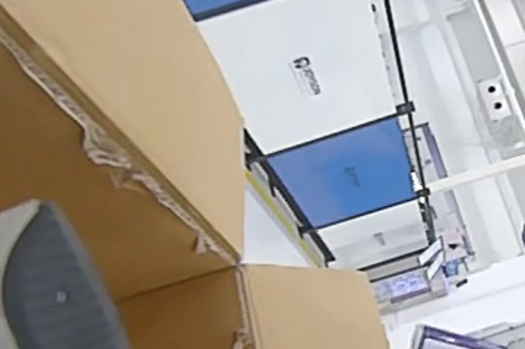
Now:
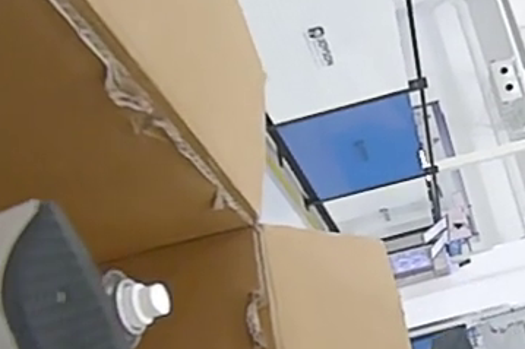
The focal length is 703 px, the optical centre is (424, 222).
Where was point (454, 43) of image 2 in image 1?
[440, 64]
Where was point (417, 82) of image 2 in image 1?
[405, 106]
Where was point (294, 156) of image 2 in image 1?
[286, 185]
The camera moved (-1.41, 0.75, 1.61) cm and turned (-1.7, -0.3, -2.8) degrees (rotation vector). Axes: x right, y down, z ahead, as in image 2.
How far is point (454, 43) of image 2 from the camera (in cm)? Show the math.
Same point in image 1: (440, 64)
Lens distortion: small
With the camera's turn undone = (440, 64) rotated by (1.7, 0.3, 2.8) degrees = (452, 43)
Disparity in x = 452 − 454 = -2 px, too small to triangulate
Depth by eye ≈ 743.7 cm
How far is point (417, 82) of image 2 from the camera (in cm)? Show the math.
Same point in image 1: (405, 106)
Lens distortion: small
With the camera's turn undone = (405, 106) rotated by (1.7, 0.3, 2.8) degrees = (415, 84)
Disparity in x = 415 − 417 = -2 px, too small to triangulate
Depth by eye ≈ 405.9 cm
